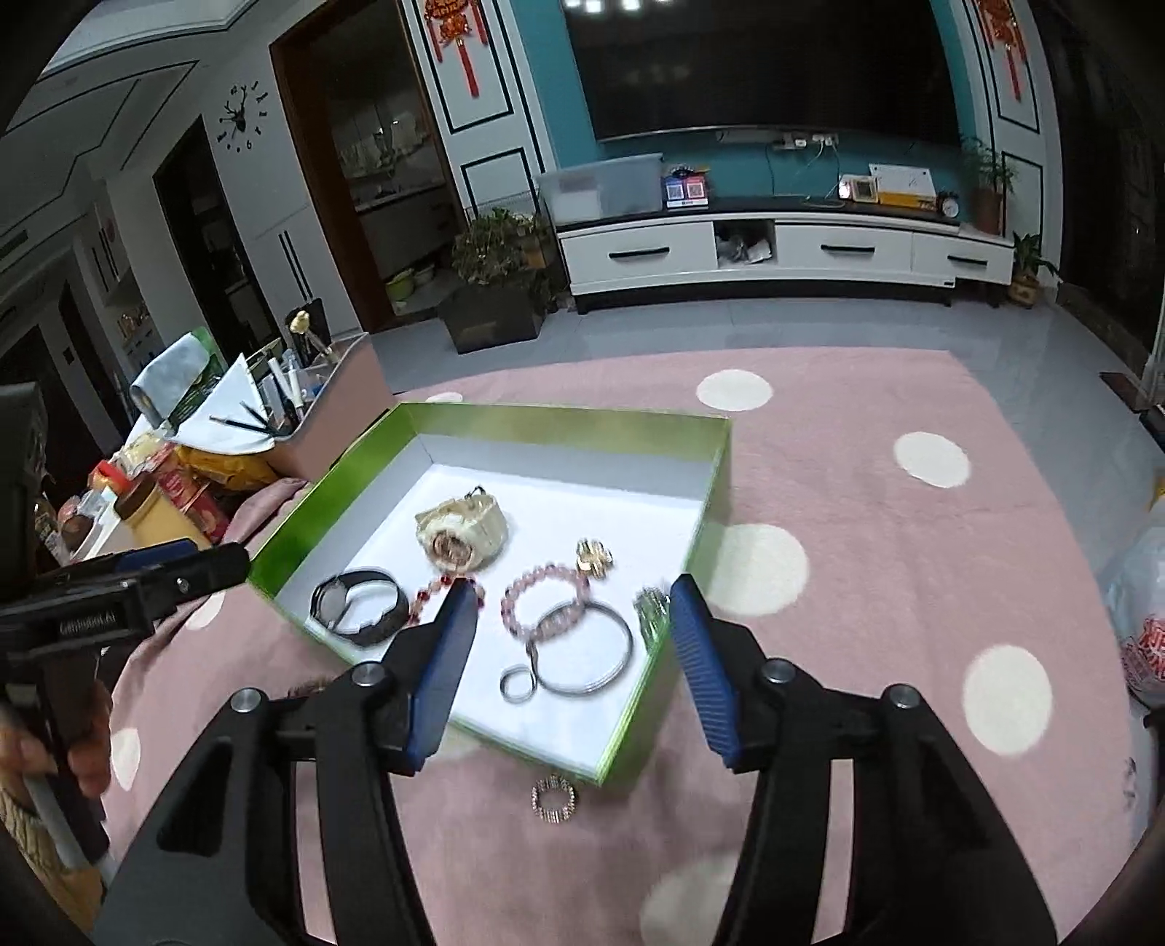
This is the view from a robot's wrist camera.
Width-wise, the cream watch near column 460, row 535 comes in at 6.1 centimetres.
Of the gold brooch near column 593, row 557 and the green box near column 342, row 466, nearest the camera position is the gold brooch.
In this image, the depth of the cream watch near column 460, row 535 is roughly 27.9 centimetres.
